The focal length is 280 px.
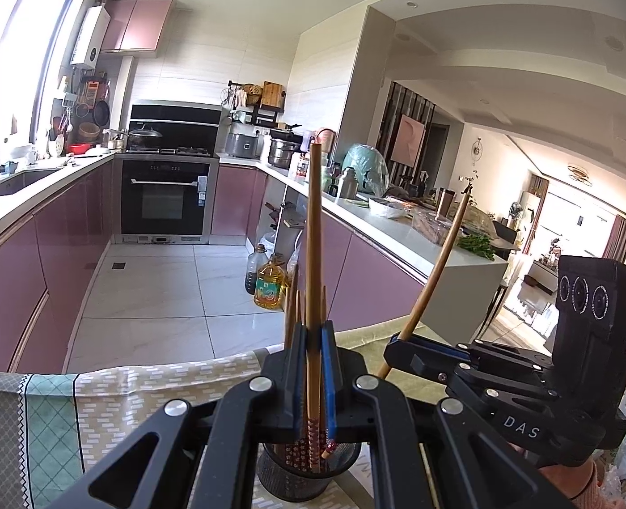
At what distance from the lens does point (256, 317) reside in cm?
163.1

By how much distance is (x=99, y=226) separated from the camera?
5.083 ft

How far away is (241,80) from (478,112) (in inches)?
138.98

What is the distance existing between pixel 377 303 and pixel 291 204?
3.374ft

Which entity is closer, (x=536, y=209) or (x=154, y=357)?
(x=154, y=357)

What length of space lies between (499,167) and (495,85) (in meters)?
3.184

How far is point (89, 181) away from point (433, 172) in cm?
450.4

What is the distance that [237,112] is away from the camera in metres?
2.371

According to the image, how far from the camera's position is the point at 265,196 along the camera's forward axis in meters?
2.116

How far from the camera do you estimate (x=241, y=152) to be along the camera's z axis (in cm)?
228.8

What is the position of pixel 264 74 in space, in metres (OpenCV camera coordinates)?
(-0.499, -1.847, 2.365)

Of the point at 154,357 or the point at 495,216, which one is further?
the point at 495,216

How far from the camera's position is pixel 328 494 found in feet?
0.692

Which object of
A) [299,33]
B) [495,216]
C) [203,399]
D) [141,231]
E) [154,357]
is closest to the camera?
[203,399]

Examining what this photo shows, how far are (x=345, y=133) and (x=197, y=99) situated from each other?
1565mm

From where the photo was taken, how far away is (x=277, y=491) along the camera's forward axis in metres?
0.195

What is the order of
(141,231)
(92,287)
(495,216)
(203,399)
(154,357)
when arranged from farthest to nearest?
(495,216) → (141,231) → (92,287) → (154,357) → (203,399)

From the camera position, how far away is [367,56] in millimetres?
1536

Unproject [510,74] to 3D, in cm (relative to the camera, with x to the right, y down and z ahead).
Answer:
(165.7, -152.5, 147.4)

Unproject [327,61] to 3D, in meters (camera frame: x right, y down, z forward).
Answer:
(0.119, -1.565, 1.828)

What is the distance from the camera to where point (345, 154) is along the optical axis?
181.8 cm

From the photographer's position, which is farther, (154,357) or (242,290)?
(242,290)

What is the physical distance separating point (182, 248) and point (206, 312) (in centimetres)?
89.0
